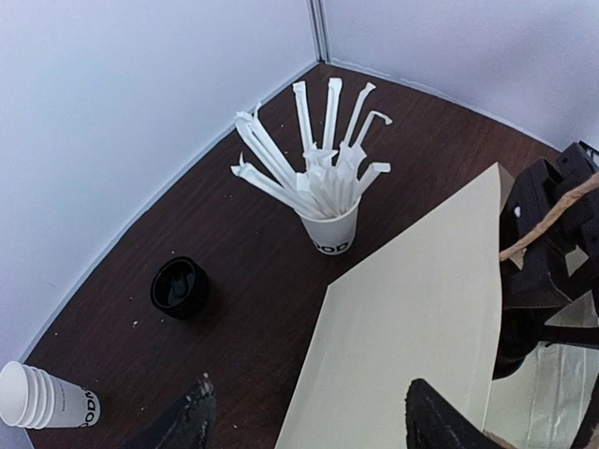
### Where along the depth axis is the loose black lid @ (181,285), counting from the camera (millimeters)? A rough figure will do.
Its depth is about 438 mm.

### Find the distance between pixel (53,359) and the camera. Report lengths in millimeters. A rough figure will do.
About 431 mm from the camera.

### distance from camera to pixel (270,304) (millimeters)? A rough figure will do.
I'd estimate 437 mm.

### For this image, determine the depth of pixel (498,33). Report lengths in millimeters. A rough figure will do.
That's 465 mm.

